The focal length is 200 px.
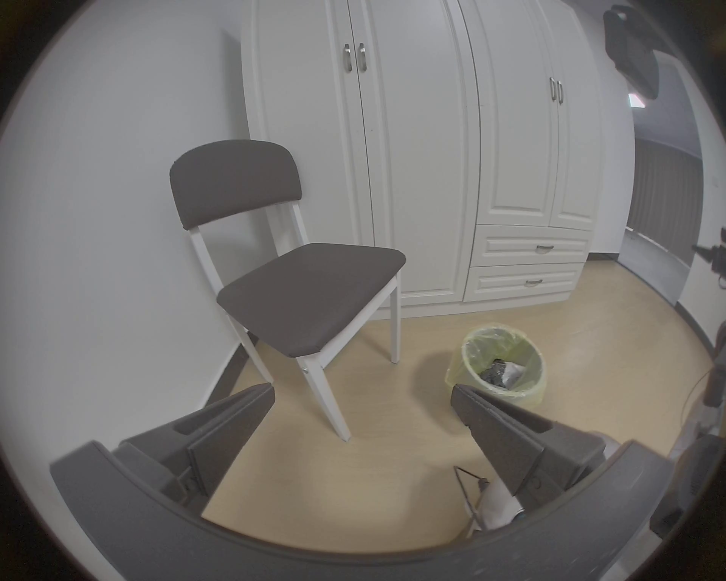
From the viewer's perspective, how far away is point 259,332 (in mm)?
297

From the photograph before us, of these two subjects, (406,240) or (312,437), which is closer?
(312,437)

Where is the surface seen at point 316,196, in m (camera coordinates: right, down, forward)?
(-0.162, -0.338, 0.640)

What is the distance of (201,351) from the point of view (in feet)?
1.785

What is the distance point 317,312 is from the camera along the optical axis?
1.051ft

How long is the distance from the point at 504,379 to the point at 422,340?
0.395 metres

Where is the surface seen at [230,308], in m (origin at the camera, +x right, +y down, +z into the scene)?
(-0.285, 0.035, 0.373)

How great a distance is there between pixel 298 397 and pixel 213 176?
2.377ft

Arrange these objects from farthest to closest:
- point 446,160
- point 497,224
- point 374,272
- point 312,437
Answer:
point 497,224, point 446,160, point 312,437, point 374,272

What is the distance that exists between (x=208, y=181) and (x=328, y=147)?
1.257ft

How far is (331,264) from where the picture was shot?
0.483 m

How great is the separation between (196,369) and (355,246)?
66.9cm

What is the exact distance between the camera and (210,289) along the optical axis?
0.616 m

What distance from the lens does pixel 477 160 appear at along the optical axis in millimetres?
549

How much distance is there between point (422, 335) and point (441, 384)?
25.0 cm

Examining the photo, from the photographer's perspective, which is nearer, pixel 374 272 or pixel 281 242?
pixel 374 272

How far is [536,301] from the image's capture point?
868 mm

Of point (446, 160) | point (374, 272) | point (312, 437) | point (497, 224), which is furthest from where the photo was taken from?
point (497, 224)

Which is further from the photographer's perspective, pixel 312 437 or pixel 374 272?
pixel 312 437

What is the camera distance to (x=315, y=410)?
1.911 feet

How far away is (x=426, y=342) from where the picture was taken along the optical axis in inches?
31.50

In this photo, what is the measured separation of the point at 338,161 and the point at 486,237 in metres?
0.632

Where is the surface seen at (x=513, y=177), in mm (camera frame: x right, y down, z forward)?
(574, -435, 563)
